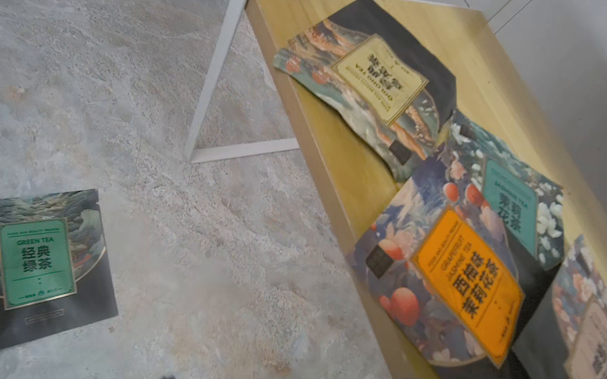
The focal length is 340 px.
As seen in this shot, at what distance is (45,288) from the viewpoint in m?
0.212

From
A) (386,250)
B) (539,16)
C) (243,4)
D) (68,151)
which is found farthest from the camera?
(539,16)

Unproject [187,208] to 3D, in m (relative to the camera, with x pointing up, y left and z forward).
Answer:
(-0.015, 0.097, 0.280)

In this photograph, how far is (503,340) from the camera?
13.4 centimetres

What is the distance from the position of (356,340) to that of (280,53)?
0.764 ft

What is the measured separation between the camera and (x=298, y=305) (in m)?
0.286

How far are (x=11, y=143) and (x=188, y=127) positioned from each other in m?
0.132

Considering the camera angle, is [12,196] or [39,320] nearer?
[39,320]

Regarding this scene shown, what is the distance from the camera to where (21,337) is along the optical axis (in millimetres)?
196

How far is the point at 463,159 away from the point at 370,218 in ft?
0.239

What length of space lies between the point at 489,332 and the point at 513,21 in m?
0.475

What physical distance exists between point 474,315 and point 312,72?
11.6 cm

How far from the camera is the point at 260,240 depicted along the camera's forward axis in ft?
0.975

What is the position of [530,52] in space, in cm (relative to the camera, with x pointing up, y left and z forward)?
(16.5, -29.2, 46.2)

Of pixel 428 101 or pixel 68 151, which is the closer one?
pixel 428 101

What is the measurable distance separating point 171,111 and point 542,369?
12.17 inches

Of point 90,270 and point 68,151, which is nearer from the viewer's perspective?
point 90,270

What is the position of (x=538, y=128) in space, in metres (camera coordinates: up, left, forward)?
(0.038, -0.158, 0.241)

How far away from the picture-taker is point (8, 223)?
216mm

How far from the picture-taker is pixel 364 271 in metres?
0.124

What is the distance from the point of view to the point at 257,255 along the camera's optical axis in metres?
0.289

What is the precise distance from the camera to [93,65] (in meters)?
0.298

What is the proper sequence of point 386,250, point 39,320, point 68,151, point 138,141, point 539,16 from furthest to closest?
point 539,16 > point 138,141 > point 68,151 > point 39,320 > point 386,250
